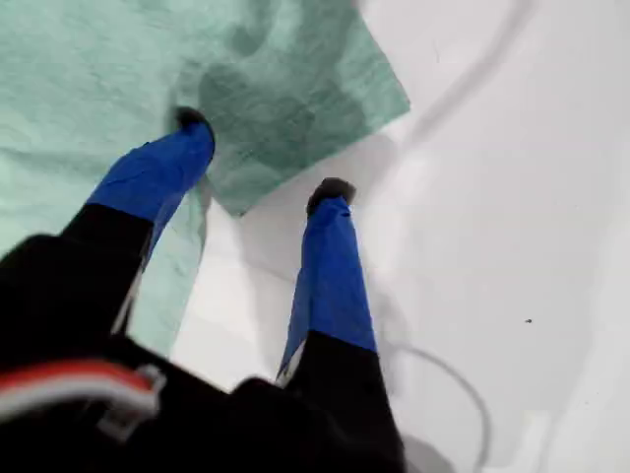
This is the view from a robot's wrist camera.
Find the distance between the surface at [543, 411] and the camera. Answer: 27.0 cm
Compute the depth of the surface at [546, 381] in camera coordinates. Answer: 26.1 cm
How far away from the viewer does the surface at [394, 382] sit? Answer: 29.1 cm
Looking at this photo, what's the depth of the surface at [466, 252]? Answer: 24.4 cm
